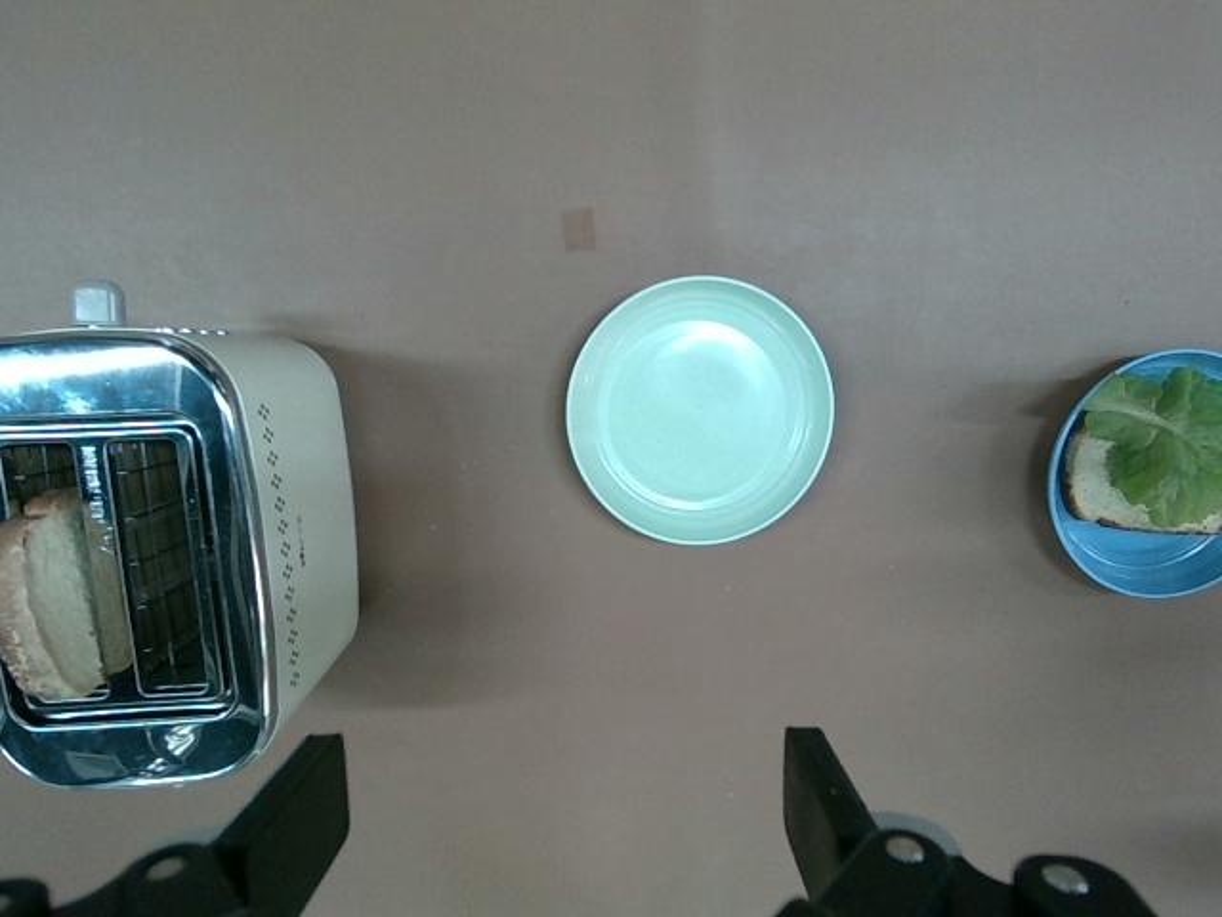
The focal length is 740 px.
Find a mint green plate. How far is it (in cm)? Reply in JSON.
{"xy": [701, 400], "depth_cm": 56.4}
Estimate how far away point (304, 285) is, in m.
0.542
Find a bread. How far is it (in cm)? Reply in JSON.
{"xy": [65, 639], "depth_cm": 36.5}
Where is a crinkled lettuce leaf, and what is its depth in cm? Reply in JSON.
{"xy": [1159, 425], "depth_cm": 56.9}
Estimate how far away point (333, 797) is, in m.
0.144
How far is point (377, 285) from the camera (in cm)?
54.5
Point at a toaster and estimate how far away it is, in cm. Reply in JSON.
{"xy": [197, 440], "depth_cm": 37.6}
